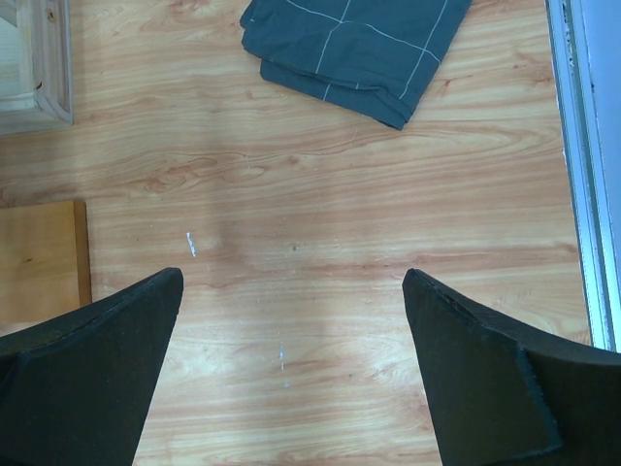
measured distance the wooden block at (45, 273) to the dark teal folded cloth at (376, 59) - 39.3 cm
